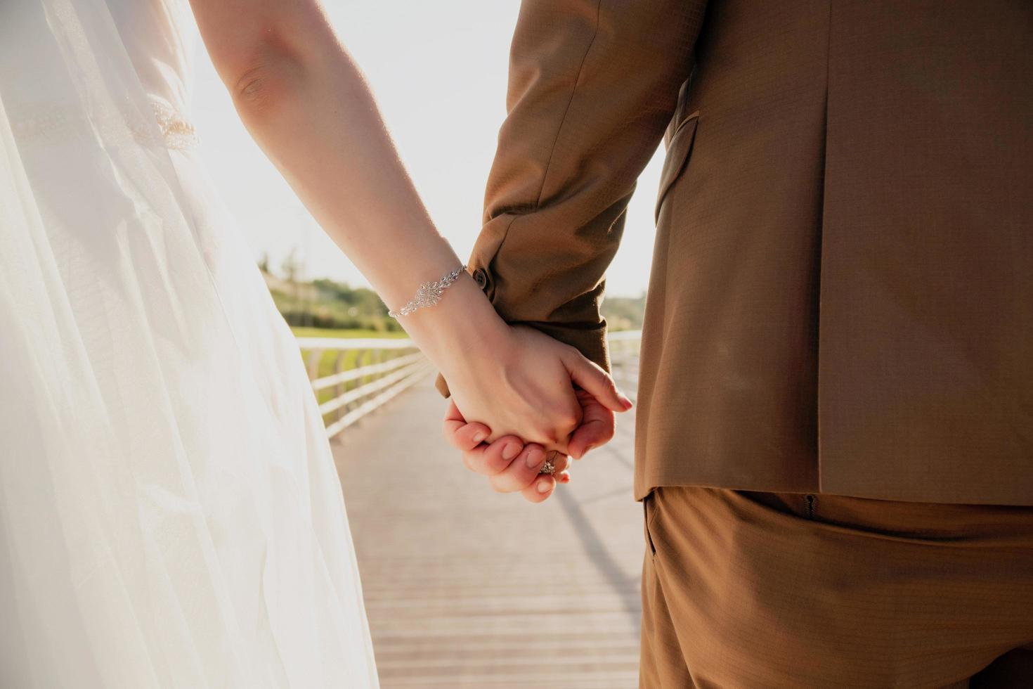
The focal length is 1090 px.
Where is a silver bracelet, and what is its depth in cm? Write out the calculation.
Position in the image: (429, 294)
Edge pixels: (391, 317), (465, 268)
Size in the image = √((465 − 391)² + (317 − 268)²) = 89 px
Real size ≈ 5.8 cm
Depth = focal length × real size / size in the image = 1090 × 5.8 / 89 = 71.0 cm
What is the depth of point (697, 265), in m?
0.61
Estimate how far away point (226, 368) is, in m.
0.59
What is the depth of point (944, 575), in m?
0.54
